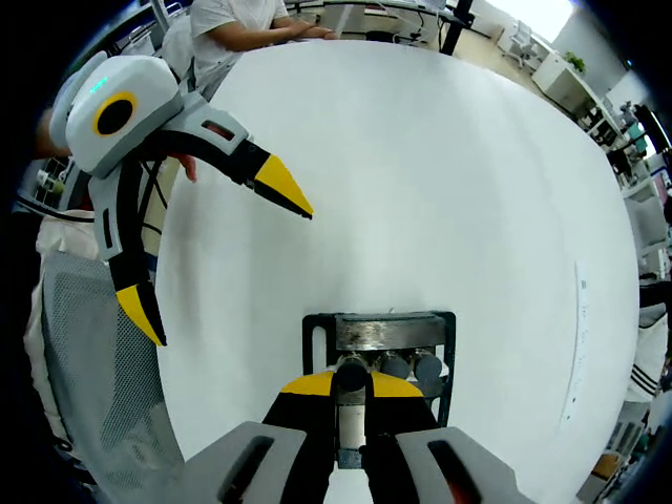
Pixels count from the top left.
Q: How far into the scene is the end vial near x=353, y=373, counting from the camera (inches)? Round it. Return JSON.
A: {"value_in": 5}
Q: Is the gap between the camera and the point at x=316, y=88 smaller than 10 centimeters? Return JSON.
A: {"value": false}
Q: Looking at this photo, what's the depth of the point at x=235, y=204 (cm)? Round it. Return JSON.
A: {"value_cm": 21}
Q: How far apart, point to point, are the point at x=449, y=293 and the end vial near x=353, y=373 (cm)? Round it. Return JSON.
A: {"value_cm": 13}
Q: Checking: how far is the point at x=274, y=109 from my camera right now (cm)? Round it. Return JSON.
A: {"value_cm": 23}
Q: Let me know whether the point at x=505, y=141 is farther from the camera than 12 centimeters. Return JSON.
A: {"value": true}
